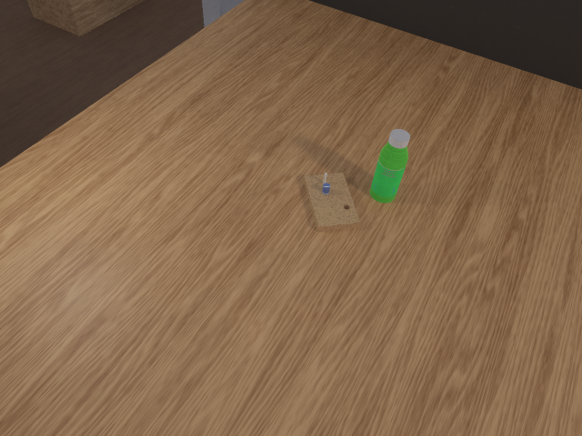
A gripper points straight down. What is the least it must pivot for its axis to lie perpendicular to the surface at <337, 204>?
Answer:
~0 deg
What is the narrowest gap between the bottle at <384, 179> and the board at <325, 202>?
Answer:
~38 mm
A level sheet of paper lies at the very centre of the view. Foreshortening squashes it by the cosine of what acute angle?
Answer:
~40 deg
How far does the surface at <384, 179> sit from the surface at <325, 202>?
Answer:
~102 mm
